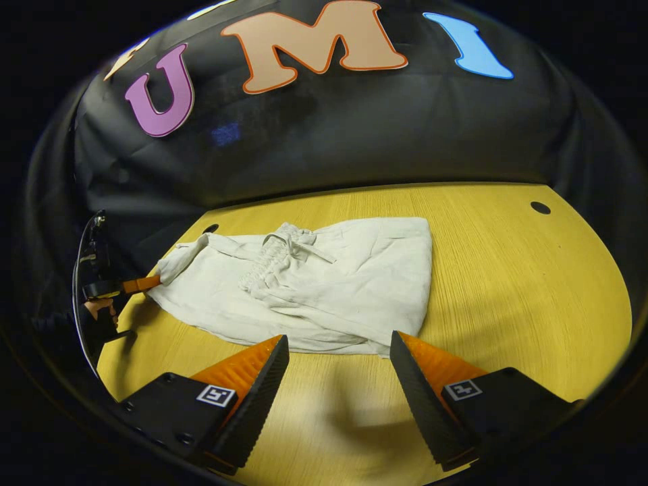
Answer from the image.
### Which of the two, the trousers at <335, 283> or point <271, 275>, is further from the camera?
Point <271, 275>.

### From the camera, how far is point <420, 387>?
Approximately 73 millimeters.

### How far away from the viewer does point <345, 346> sit?
Approximately 218 millimeters.

### How far does point <199, 150> lie from the point of view of this shot?
Approximately 461 millimeters.

### the depth at point <376, 285>?
Approximately 249 millimeters.

### Point <397, 185> is less than 220 millimeters from camera, true?
No.

### Work out how far point <289, 319> is from the camera's viewpoint.
Approximately 254 millimeters.

### Give the 3D distance separating the trousers at <335, 283> and point <420, 387>.
Approximately 200 millimeters.

